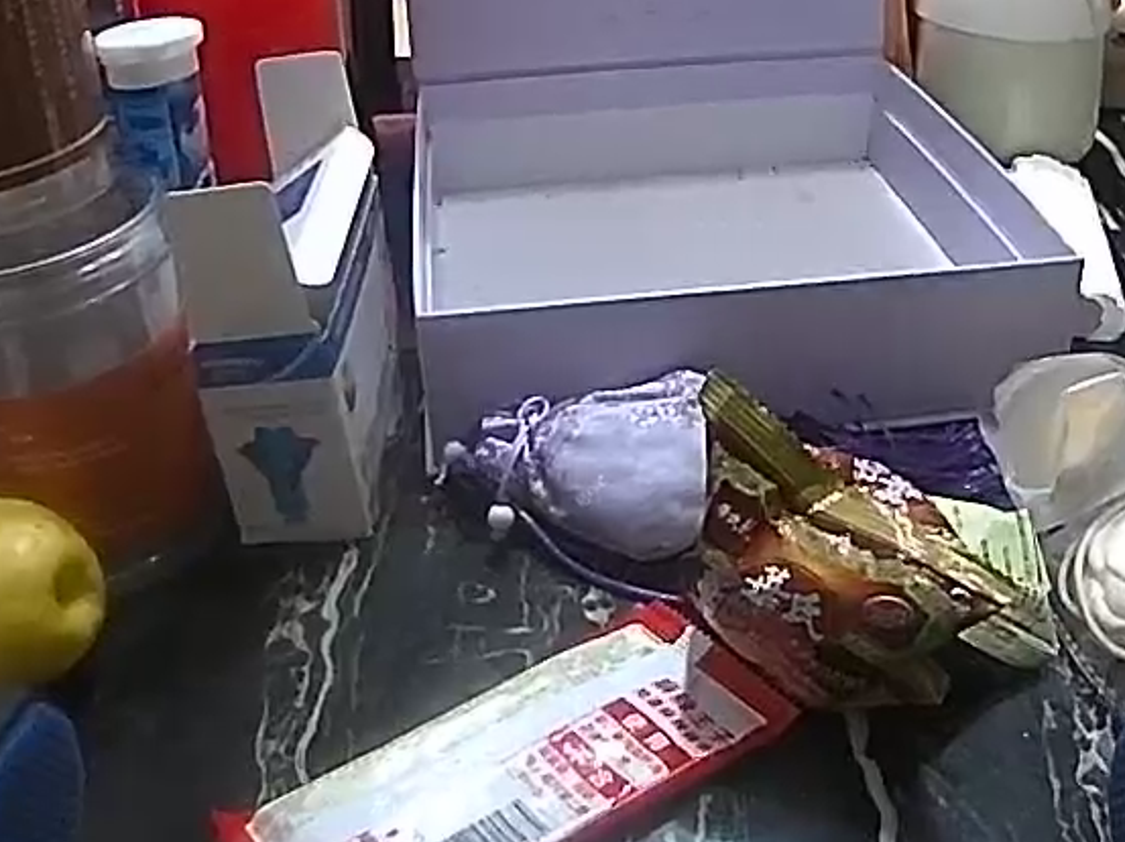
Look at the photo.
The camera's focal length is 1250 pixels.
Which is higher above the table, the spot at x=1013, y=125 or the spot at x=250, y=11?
The spot at x=250, y=11.

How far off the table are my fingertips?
14.4 cm.

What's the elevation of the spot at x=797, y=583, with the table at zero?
5.4 cm.

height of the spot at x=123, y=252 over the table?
10.0 cm.

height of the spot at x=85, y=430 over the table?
5.6 cm.

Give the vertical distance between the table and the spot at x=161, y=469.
3.6 cm.

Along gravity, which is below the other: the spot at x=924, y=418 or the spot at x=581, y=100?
The spot at x=924, y=418.

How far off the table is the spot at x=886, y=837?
0.0 cm.

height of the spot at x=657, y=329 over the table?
4.5 cm.

